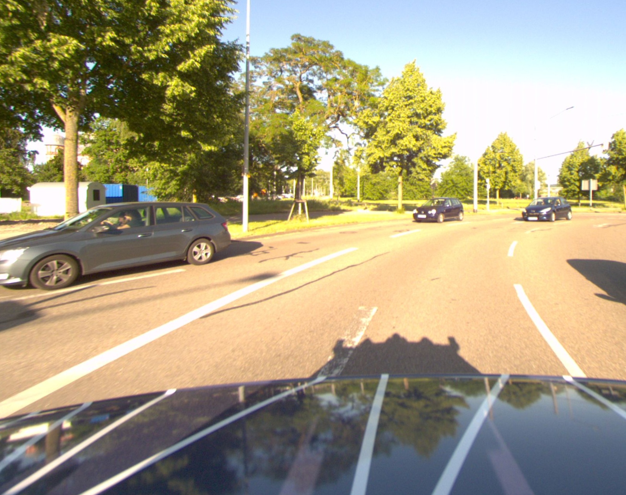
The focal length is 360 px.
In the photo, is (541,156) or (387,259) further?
(541,156)

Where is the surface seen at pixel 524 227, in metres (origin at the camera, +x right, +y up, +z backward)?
(10.43, 0.88, -15.85)

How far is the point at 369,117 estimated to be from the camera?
24.1 m

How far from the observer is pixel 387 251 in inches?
409

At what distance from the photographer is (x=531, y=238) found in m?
11.8

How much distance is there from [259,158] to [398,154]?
51.8 ft

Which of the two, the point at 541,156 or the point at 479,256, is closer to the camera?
the point at 479,256

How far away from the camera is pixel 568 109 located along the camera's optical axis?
1116 inches

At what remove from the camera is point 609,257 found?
773 cm

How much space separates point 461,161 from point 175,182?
191 ft

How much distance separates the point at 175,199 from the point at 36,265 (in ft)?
76.1

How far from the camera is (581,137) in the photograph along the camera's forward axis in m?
40.7

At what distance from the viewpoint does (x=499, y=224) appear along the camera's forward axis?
695 inches

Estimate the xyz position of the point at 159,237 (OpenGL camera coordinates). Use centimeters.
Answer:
(-297, 25, -802)

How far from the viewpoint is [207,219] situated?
29.3 ft

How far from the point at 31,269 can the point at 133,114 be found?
6.96 m

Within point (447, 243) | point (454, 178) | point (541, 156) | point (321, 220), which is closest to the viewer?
point (447, 243)

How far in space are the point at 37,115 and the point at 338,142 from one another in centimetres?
2164

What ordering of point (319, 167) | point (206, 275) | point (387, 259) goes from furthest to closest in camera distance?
1. point (319, 167)
2. point (387, 259)
3. point (206, 275)

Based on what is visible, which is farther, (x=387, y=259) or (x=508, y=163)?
(x=508, y=163)

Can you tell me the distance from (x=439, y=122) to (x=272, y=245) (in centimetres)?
1737

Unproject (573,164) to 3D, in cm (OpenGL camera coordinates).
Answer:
(3453, 1058, -4047)

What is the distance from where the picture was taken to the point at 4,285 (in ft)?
21.9
